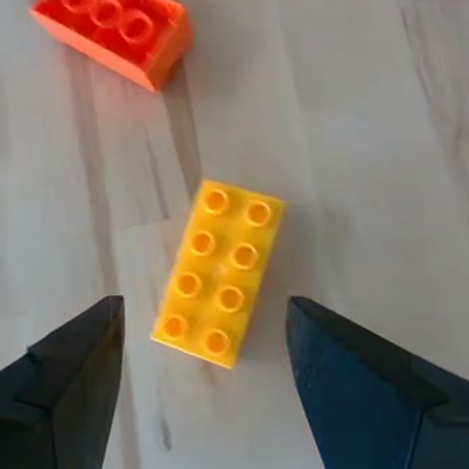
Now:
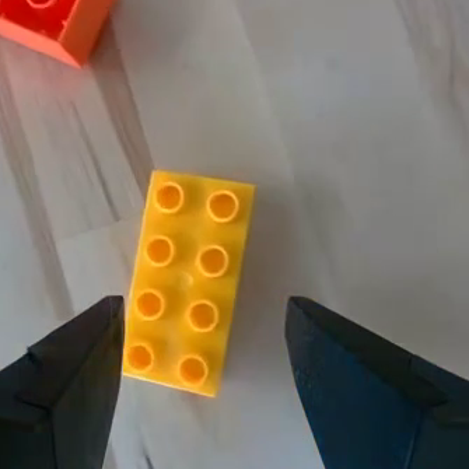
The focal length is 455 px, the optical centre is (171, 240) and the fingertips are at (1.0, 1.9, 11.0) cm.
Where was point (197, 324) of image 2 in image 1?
[224, 305]
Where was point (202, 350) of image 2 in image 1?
[226, 327]
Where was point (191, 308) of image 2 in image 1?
[221, 292]
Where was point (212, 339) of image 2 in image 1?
[235, 319]
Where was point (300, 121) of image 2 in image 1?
[326, 156]
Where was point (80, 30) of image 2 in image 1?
[160, 63]
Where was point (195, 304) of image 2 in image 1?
[225, 289]
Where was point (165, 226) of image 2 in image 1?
[209, 223]
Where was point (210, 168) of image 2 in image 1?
[250, 183]
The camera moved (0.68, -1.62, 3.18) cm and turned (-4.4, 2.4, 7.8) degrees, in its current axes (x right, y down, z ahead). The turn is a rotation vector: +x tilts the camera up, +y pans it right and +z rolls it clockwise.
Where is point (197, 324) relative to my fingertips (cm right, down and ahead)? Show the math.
Same point in image 1: (224, 305)
Lens distortion: small
With the camera's turn undone = (224, 305) rotated by (4.4, -2.4, -7.8) degrees = (210, 263)
Shift in y = 263 − 324 = -61 px
Pixels from centre = 263 − 240 = 23 px
Depth = (focal length × move down − pixels from centre × move ahead) ÷ shift = (455 × (-1.62) − 23 × 3.18) ÷ (-61) = (-737.1 − 73.14) ÷ (-61) = -810.24 ÷ (-61) = 13.3 cm
Right of the camera = (x − centre x) × depth ÷ focal length = (197 − 171) × 13.3 ÷ 455 = 0.8 cm
Down from the camera = (y − centre y) × depth ÷ focal length = (324 − 240) × 13.3 ÷ 455 = 2.5 cm
Offset = (right, down, depth) − fingertips = (0.8, 2.5, 13.3) − (1.0, 1.9, 11.0) = (-0.2, 0.6, 2.3) cm
Between the fingers? no
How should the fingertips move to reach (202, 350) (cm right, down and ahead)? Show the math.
Same point in image 1: (226, 327)
Lens distortion: small
With the camera's turn undone = (226, 327) rotated by (4.4, -2.4, -7.8) degrees = (215, 284)
Shift in y = 284 − 350 = -66 px
Pixels from centre = 284 − 240 = 44 px
Depth = (focal length × move down − pixels from centre × move ahead) ÷ shift = (455 × (-1.62) − 44 × 3.18) ÷ (-66) = (-737.1 − 139.92) ÷ (-66) = -877.02 ÷ (-66) = 13.3 cm
Right of the camera = (x − centre x) × depth ÷ focal length = (202 − 171) × 13.3 ÷ 455 = 0.9 cm
Down from the camera = (y − centre y) × depth ÷ focal length = (350 − 240) × 13.3 ÷ 455 = 3.2 cm
Offset = (right, down, depth) − fingertips = (0.9, 3.2, 13.3) − (1.0, 1.9, 11.0) = (-0.1, 1.3, 2.3) cm
Between the fingers? no
